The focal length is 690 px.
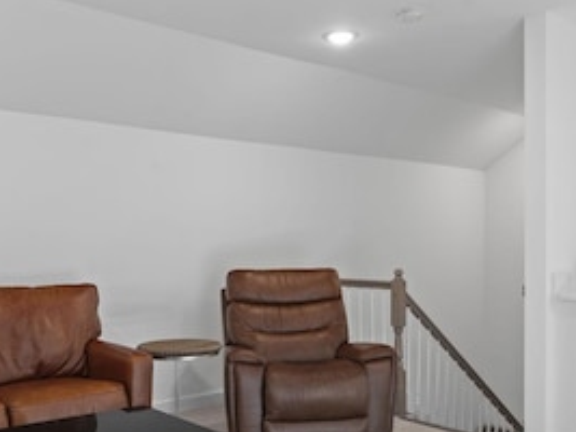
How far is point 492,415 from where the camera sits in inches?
267

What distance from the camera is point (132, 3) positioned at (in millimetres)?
3639

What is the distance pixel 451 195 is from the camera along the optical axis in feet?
22.8

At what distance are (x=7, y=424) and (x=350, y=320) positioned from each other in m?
3.24

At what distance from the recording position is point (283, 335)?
423 cm

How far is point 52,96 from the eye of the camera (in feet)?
13.8

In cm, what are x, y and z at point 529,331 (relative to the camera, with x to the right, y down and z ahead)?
(134, 64, 385)

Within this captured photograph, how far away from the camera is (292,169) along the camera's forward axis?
5643 mm

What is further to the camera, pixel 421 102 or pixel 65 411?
pixel 421 102

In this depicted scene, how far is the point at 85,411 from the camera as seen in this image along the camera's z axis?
3.22m

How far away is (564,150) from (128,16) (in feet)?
8.43

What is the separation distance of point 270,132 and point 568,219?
2317 mm

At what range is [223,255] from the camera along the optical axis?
520 centimetres

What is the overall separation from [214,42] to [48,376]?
222 cm

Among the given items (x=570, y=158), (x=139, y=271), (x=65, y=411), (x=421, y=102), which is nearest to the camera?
(x=65, y=411)

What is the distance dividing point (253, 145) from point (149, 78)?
1239 mm

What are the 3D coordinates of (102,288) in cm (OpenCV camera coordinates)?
(-124, 48, 455)

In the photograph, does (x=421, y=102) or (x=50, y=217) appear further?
(x=421, y=102)

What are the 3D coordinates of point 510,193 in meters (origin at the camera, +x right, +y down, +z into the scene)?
(2.25, -0.23, 7.06)

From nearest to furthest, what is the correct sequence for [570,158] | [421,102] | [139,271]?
[570,158]
[139,271]
[421,102]

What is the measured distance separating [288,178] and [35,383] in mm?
2782

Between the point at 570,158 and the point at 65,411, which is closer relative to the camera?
the point at 65,411

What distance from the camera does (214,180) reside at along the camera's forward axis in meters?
5.16
